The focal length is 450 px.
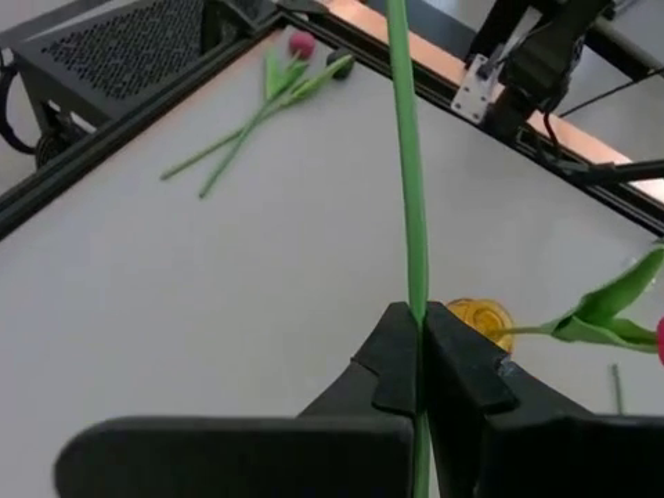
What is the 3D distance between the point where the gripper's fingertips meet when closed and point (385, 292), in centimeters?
35.7

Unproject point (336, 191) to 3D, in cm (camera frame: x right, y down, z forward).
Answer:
(0.7, -6.6, 52.2)

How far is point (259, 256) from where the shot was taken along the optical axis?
1.478 ft

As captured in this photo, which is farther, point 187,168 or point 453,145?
point 453,145

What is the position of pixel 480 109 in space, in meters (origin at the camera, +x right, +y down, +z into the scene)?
(0.221, -0.206, 0.649)

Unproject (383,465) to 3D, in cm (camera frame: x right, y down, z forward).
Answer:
(0.4, 1.7, 3.5)

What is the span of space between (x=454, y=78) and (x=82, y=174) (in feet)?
1.755

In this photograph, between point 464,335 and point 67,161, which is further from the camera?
point 67,161

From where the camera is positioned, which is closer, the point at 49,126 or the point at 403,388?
the point at 403,388

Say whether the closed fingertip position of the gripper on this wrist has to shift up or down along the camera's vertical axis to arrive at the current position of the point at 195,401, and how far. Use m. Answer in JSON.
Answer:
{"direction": "down", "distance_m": 0.101}

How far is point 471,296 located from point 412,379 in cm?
44.3

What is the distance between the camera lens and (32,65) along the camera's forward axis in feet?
2.917

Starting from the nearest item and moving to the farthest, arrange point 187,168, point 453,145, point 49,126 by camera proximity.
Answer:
point 187,168, point 453,145, point 49,126

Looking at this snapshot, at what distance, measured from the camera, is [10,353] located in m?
0.351

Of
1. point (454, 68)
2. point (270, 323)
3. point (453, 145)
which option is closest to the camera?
point (270, 323)

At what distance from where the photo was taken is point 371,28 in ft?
2.333

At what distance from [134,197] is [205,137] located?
11.0 centimetres

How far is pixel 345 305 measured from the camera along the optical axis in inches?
17.49

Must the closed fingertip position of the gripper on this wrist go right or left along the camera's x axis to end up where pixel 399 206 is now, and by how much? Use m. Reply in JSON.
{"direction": "right", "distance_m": 0.061}

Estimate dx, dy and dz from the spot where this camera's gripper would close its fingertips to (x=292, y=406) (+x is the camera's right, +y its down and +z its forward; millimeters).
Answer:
(-53, 112, 271)

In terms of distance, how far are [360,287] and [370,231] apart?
0.240 ft

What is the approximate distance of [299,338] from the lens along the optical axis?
41.3 cm

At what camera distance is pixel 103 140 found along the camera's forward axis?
0.461 metres

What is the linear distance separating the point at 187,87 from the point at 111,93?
441mm

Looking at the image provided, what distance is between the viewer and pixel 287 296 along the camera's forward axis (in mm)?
434

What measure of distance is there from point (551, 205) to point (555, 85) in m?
0.161

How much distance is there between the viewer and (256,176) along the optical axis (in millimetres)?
506
